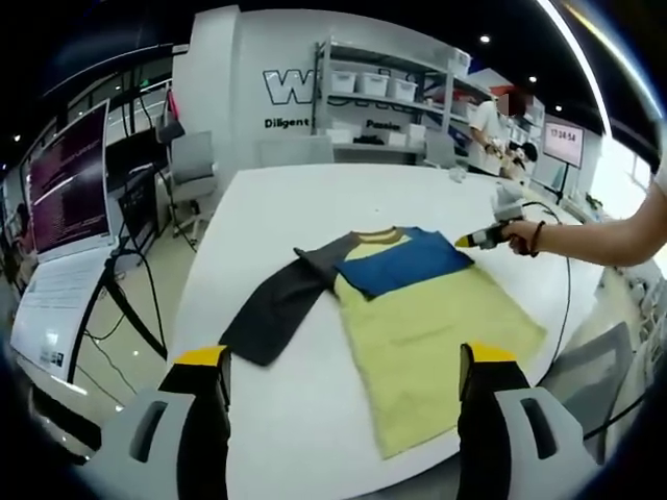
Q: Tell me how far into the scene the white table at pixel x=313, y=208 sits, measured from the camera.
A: It's 62.8 centimetres away.
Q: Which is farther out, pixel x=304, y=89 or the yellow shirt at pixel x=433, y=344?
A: Pixel x=304, y=89 is farther.
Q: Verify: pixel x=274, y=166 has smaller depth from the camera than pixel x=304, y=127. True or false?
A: true
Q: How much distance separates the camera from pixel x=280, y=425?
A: Roughly 18.5 centimetres from the viewpoint.
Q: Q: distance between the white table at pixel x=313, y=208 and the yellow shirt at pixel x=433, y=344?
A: I'd say 48.0 centimetres.
